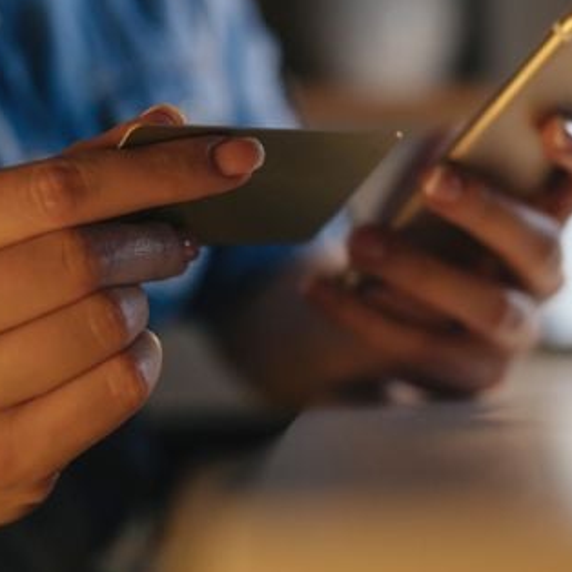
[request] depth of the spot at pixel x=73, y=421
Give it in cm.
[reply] Approx. 41.5 centimetres.
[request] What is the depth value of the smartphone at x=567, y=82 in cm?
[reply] Approx. 49.6 centimetres.
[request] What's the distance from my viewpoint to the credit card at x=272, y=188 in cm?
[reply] Approx. 43.2 centimetres.
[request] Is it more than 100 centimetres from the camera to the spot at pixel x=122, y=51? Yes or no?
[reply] No.
